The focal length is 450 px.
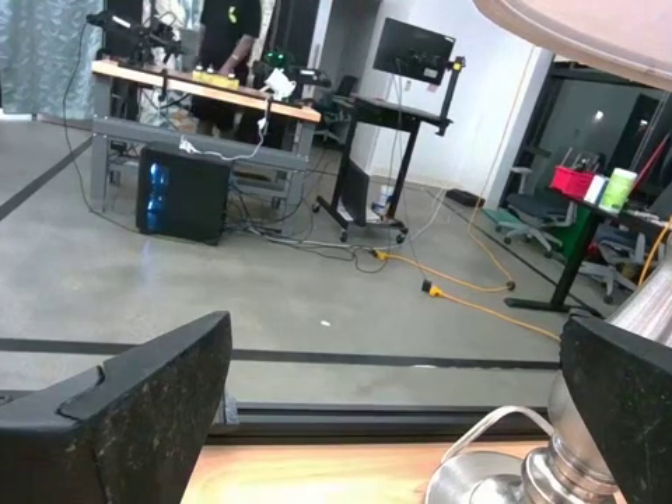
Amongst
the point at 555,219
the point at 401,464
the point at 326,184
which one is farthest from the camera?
the point at 326,184

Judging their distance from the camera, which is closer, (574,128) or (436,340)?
(436,340)

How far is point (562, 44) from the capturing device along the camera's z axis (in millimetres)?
239

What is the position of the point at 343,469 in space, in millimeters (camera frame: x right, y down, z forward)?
(5, 147, 303)

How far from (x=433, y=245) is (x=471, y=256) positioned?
0.807 feet

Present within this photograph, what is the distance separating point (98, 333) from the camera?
1402 mm

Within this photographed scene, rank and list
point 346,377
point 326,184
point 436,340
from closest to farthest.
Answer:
1. point 346,377
2. point 436,340
3. point 326,184

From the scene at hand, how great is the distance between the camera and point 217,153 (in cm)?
221.9

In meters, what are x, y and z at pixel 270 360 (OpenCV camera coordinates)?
(-0.203, 0.341, 1.430)

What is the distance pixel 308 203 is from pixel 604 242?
1981 mm

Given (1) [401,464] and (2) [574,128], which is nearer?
(1) [401,464]

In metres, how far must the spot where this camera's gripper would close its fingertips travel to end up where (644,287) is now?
0.147

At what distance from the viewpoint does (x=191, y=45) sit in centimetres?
216.0

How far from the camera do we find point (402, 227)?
9.302ft

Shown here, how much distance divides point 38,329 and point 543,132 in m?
3.528

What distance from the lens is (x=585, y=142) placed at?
3.194 m

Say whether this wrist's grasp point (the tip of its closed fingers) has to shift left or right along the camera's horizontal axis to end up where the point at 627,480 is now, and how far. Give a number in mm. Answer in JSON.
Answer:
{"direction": "right", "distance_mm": 39}

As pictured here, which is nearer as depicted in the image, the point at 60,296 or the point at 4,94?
the point at 60,296

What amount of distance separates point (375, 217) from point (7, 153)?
2267 mm

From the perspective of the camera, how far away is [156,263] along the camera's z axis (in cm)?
188.7

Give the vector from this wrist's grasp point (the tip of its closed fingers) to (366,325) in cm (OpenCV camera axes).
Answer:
(10.5, 26.7, 165.9)

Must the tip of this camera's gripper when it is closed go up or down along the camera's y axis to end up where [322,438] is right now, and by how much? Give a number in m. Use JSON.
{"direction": "down", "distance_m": 0.112}

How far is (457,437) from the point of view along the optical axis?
0.341 m

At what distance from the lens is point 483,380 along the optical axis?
5.166 ft

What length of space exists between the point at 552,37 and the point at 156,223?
2.183 m

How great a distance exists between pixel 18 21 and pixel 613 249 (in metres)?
4.249

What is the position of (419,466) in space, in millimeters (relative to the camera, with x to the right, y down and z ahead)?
(59, 153, 317)
